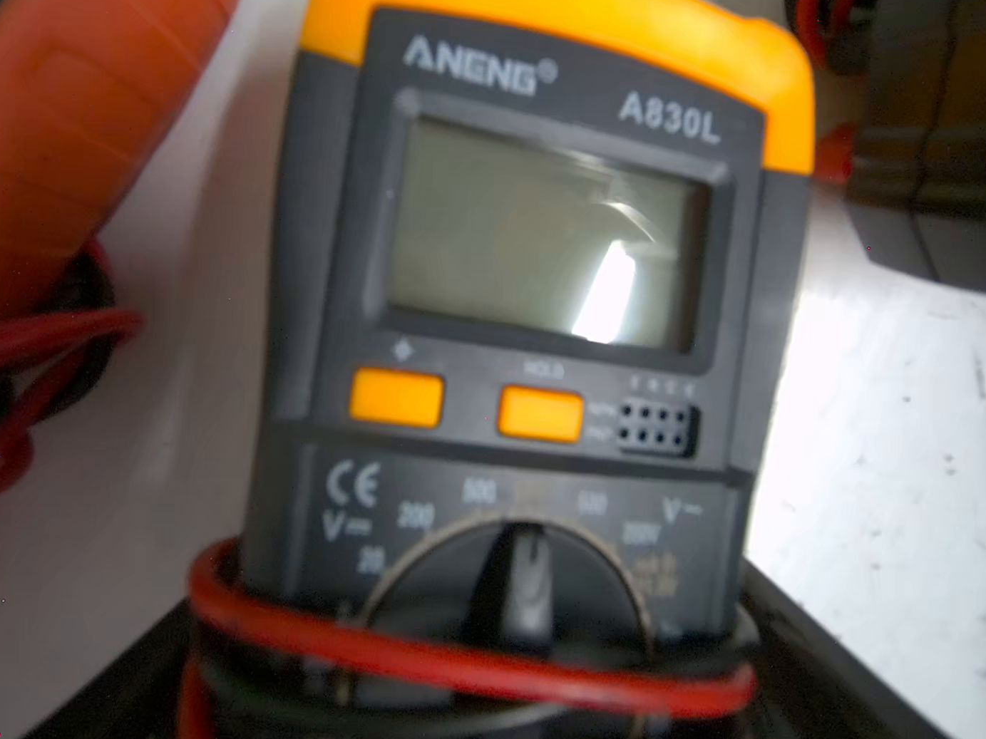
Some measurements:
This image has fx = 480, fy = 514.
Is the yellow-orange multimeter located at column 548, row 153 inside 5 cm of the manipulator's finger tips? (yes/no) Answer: no
